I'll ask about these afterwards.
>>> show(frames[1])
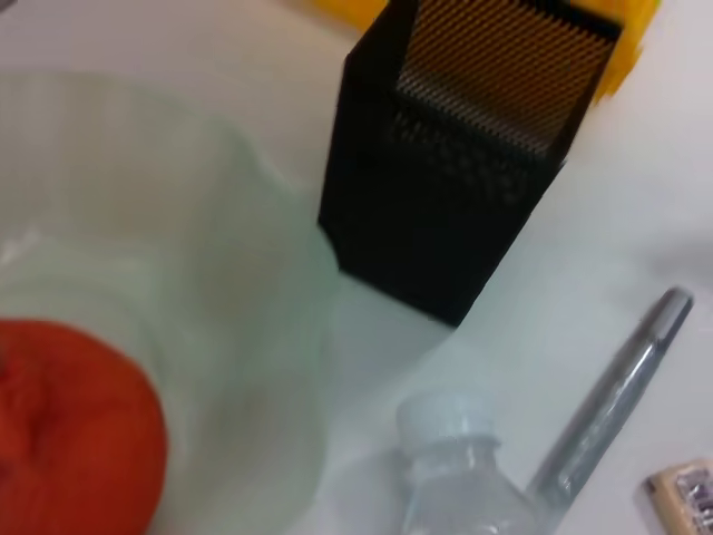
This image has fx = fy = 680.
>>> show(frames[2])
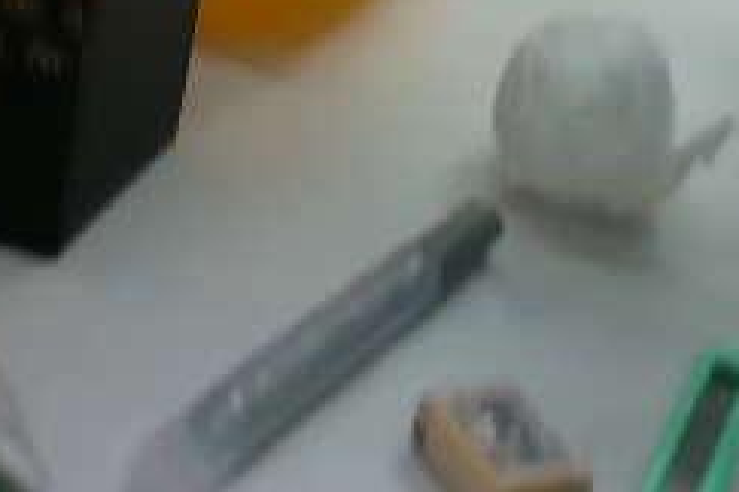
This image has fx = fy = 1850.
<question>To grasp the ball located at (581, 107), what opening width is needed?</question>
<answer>The ball located at (581, 107) measures 5.3 cm across.</answer>
